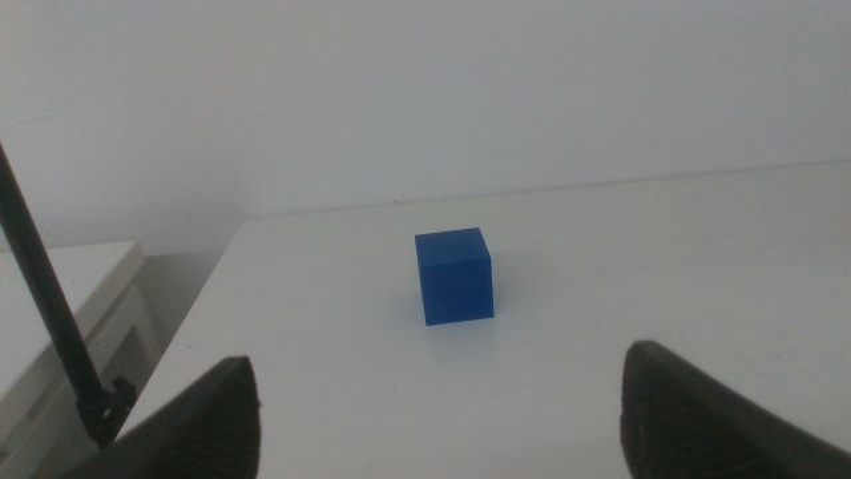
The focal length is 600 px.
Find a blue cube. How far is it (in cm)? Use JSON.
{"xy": [454, 277], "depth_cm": 41.9}
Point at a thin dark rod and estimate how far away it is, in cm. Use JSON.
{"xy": [48, 306], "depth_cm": 41.0}
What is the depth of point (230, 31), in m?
0.561
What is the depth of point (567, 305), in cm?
45.1
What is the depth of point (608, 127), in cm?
61.6
